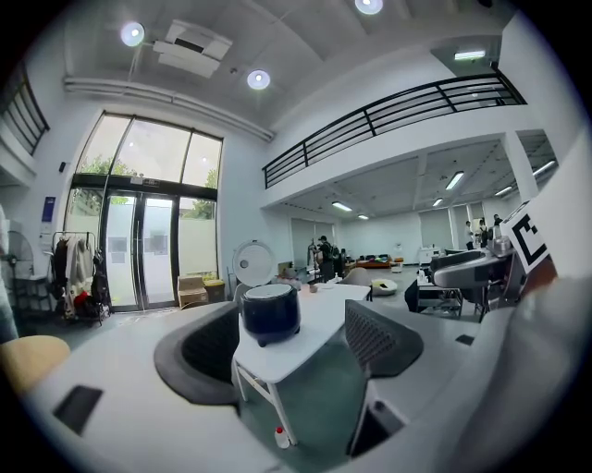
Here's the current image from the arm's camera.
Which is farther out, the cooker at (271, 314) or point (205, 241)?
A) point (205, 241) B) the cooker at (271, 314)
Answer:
A
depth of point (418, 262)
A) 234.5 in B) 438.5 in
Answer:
A
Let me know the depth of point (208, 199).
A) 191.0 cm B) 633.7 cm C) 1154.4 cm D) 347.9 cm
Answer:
D
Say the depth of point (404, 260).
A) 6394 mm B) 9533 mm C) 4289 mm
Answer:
A
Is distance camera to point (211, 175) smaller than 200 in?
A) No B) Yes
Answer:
B
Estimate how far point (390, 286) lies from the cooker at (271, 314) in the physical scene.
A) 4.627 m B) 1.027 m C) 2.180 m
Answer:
A
